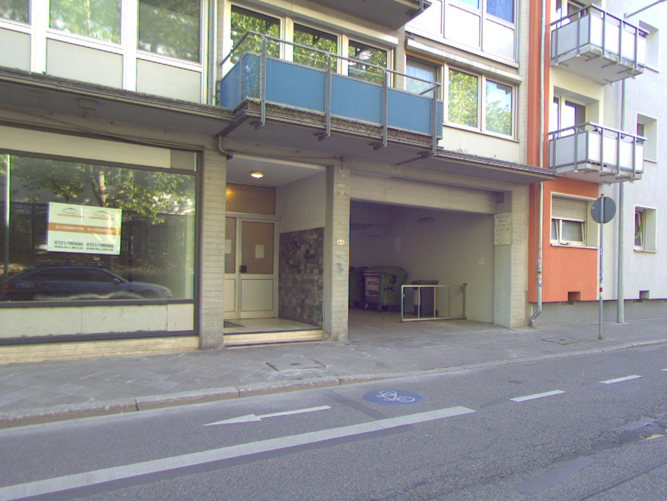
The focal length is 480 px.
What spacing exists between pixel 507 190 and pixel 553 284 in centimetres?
283

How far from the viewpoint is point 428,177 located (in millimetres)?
10925

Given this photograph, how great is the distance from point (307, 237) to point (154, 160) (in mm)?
3446

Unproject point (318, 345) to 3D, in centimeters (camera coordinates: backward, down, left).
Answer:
(-863, 165, 27)

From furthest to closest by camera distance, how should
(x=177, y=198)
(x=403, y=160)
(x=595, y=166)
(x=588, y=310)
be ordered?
(x=588, y=310), (x=595, y=166), (x=403, y=160), (x=177, y=198)

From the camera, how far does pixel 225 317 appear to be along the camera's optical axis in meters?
10.9

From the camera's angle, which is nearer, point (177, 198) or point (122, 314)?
point (122, 314)

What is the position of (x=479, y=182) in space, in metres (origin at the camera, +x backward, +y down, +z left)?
(-11.63, -1.58, -3.54)

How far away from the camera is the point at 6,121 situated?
22.5 ft

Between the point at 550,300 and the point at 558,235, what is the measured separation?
187cm

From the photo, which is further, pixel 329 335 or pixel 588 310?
pixel 588 310

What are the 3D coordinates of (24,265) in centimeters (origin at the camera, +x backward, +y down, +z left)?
(-1860, 56, 1210)

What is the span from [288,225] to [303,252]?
1.16 meters

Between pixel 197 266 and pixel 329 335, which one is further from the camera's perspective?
pixel 329 335

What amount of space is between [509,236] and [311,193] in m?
5.41

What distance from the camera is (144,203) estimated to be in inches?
498

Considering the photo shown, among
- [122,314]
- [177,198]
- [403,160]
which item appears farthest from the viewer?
[403,160]

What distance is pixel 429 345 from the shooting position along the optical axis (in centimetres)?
918

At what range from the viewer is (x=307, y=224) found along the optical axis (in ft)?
33.4

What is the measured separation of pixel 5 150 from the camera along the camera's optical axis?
6.85 metres

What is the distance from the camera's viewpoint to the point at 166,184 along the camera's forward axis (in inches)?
375

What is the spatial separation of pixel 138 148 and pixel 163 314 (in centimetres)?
262

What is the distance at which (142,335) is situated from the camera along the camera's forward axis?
768 cm
